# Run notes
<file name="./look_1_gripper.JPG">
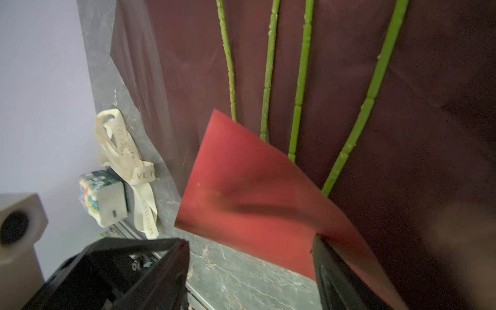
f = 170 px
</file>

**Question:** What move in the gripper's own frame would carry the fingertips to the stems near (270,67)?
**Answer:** 18mm to the right, 79mm up, 90mm forward.

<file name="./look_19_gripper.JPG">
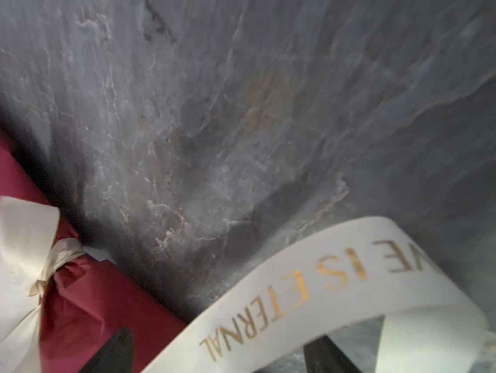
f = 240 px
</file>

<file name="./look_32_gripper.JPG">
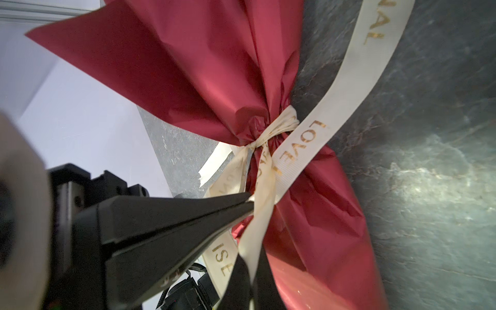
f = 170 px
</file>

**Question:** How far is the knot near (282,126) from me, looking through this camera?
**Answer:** About 125mm.

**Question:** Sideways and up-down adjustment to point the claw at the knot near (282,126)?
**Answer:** 24mm to the right, 45mm up.

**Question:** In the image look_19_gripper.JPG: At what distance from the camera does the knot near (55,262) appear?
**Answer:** About 159mm.

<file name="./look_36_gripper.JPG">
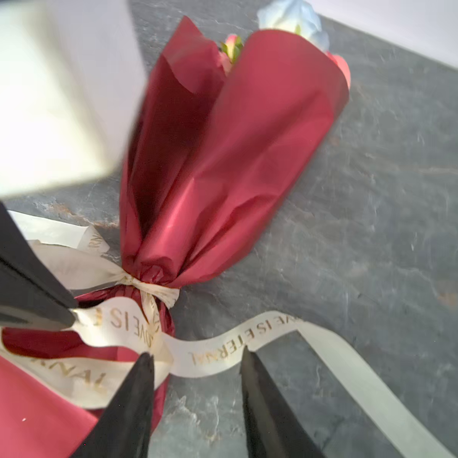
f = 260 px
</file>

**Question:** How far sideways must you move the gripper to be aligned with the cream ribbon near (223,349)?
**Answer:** 24mm to the right.

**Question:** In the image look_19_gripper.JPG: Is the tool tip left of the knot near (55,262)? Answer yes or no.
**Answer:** No.

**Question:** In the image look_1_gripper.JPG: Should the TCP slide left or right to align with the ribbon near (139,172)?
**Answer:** Left.

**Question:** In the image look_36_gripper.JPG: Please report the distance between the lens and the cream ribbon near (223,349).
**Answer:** About 217mm.

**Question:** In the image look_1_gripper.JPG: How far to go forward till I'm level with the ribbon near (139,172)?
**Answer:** About 171mm.

